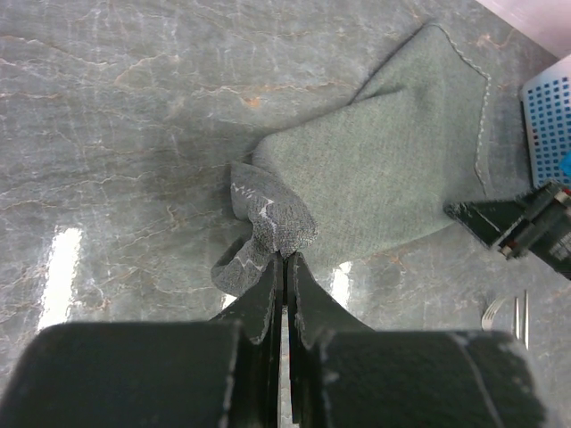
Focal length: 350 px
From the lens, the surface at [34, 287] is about 27.0 centimetres away.
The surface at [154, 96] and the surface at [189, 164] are 6.7 centimetres apart.
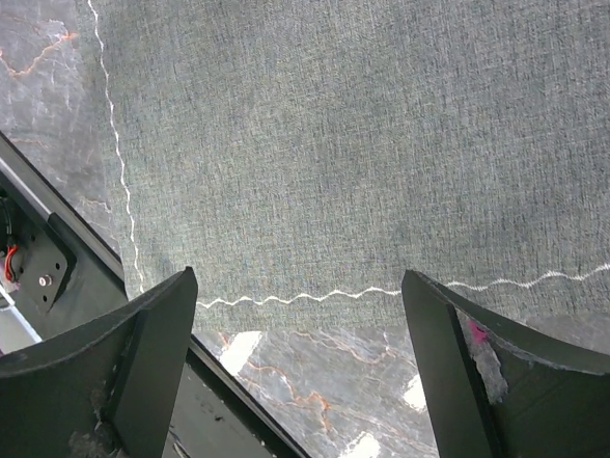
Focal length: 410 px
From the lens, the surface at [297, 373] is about 27.1 centimetres away.
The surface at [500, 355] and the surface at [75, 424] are 7.8 centimetres apart.
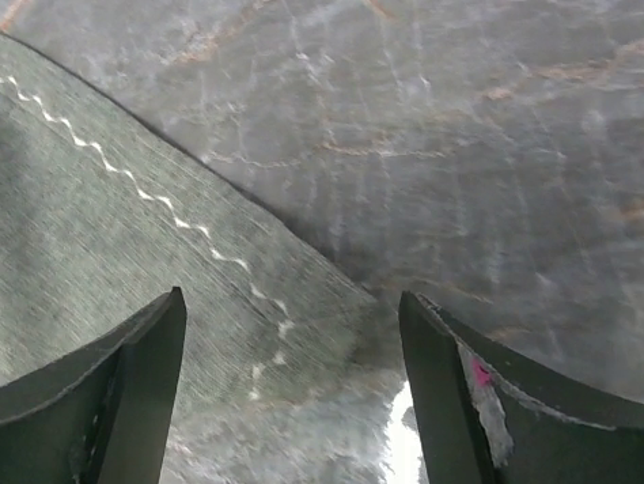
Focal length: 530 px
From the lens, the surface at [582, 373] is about 13.6 centimetres away.
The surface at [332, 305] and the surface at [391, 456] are 4.7 centimetres apart.
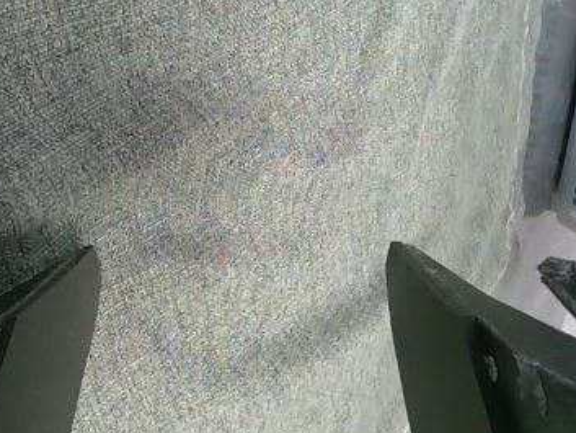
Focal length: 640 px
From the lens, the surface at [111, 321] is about 16.3 centimetres away.
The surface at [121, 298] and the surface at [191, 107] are 5.3 centimetres apart.
